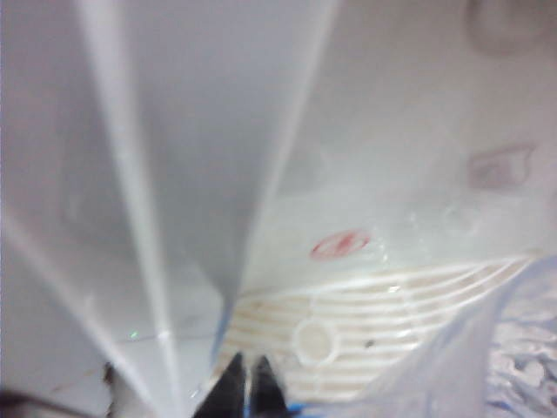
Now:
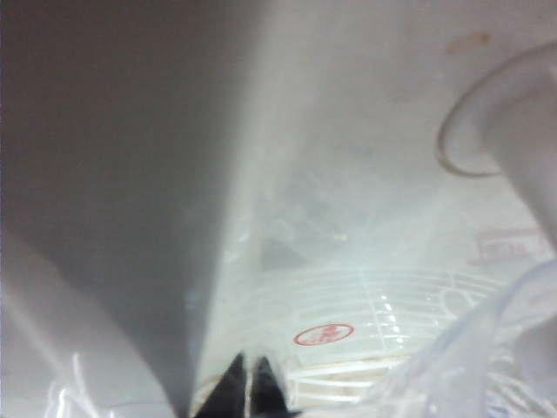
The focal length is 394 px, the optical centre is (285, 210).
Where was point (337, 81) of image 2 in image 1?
out of view
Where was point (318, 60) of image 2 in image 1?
out of view
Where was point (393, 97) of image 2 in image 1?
out of view
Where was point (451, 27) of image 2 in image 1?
out of view
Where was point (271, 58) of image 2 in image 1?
out of view
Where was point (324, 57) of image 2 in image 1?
out of view
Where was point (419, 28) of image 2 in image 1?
out of view
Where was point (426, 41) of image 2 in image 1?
out of view
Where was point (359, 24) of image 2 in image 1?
out of view
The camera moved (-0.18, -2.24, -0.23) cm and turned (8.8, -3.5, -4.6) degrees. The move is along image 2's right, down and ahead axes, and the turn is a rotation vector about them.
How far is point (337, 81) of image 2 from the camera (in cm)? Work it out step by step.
Same point in image 1: out of view, so can't triangulate
Depth by eye: about 14.7 cm
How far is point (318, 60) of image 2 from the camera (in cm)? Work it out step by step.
Same point in image 1: out of view, so can't triangulate
Depth by eye: about 14.1 cm
